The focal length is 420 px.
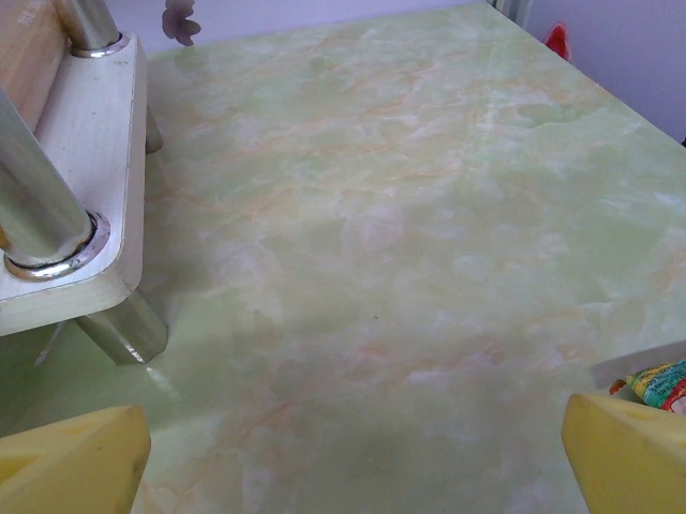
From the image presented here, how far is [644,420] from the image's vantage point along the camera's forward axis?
0.075m

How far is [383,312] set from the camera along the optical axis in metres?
0.188

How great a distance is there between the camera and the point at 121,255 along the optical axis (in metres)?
0.133

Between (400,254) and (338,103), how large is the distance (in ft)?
0.499

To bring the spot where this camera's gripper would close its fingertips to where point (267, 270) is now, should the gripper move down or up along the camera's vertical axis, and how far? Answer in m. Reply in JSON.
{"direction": "up", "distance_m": 0.030}

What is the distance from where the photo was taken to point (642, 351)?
16.9 centimetres

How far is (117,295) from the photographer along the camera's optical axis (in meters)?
0.135

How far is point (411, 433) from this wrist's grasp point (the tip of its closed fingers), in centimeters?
7.0

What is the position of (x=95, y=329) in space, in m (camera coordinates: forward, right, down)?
(0.156, -0.095, 0.027)

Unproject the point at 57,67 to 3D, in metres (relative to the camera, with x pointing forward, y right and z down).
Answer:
(0.207, -0.145, -0.095)

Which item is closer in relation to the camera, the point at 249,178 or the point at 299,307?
the point at 299,307

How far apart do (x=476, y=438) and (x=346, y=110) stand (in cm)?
23.1

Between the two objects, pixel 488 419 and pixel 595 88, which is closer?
pixel 488 419

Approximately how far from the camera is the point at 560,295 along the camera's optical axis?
18.9cm

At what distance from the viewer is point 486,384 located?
0.537 ft

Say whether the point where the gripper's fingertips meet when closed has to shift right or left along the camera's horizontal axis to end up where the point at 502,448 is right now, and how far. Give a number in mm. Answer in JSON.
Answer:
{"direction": "right", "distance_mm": 54}

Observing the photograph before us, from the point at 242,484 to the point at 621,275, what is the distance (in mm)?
187

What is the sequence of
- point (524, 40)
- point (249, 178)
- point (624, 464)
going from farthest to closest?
point (524, 40) > point (249, 178) > point (624, 464)

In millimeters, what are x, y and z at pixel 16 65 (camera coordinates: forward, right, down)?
(179, -143, -83)

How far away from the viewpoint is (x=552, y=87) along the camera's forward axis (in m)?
0.307

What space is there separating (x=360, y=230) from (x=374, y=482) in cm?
12.1

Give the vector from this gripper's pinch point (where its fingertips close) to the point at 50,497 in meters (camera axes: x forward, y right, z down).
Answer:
(-0.027, -0.049, 0.002)

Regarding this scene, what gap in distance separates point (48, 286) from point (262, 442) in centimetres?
8.8

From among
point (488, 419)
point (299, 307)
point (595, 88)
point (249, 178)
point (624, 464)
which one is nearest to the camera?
point (624, 464)

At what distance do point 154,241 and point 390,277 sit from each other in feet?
0.419

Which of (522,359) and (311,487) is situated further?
(522,359)

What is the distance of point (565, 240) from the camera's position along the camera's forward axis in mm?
210
